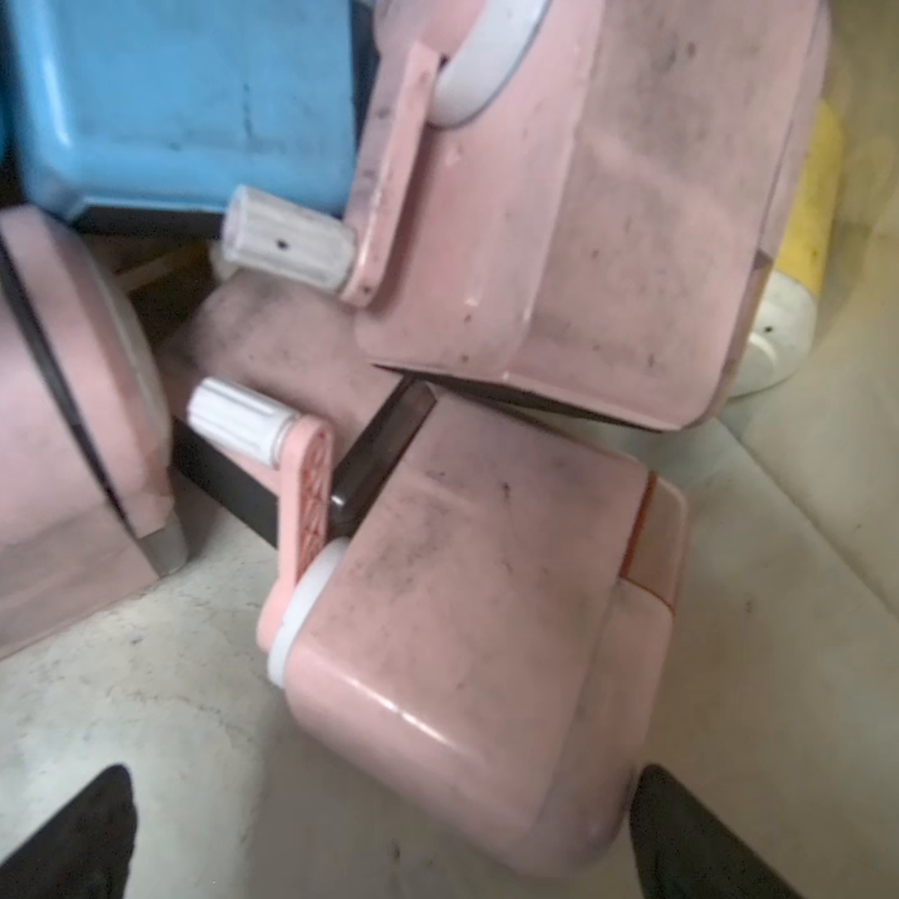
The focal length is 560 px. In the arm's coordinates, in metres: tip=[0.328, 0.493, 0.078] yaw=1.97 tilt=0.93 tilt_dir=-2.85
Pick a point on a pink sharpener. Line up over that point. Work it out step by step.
Pink sharpener: at (475, 658)
Spot straight below the gripper: (350, 799)
Offset right in the picture: about 0.014 m
Offset up in the picture: about 0.021 m
Picture right, in the arm's axes = (cos(yaw), sin(yaw)) = (cos(1.97), sin(1.97)) = (-0.389, 0.921)
Picture up, in the arm's axes = (-sin(yaw), cos(yaw)) = (-0.921, -0.389)
Move = offset right * picture right + offset up * picture up = 0.014 * (-0.389, 0.921) + 0.021 * (-0.921, -0.389) = (-0.025, 0.005) m
Goal = tip + move = (0.328, 0.493) + (-0.025, 0.005) = (0.303, 0.498) m
Length of the move = sqrt((-0.025)^2 + 0.005^2) = 0.025 m
Lined up before moving (within 0.02 m)? 0.025 >= 0.02, so no
